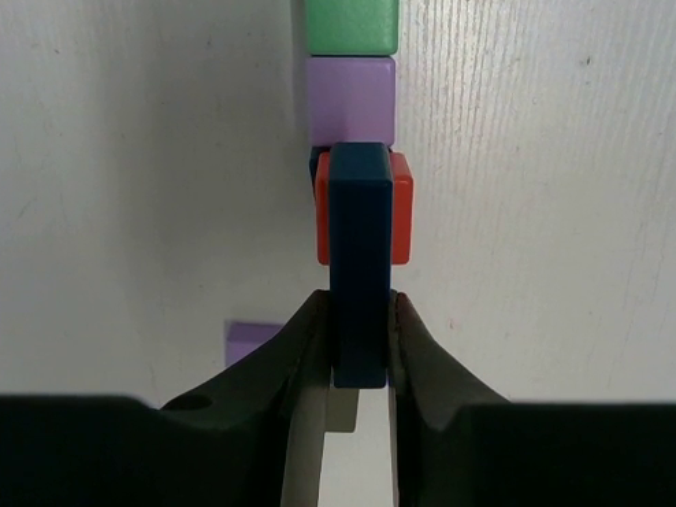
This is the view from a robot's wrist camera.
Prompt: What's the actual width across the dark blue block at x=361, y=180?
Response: 0.014 metres

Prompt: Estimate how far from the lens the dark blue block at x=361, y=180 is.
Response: 0.120 metres

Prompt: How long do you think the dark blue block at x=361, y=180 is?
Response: 0.065 metres

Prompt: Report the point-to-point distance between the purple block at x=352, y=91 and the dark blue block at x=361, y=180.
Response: 0.070 metres

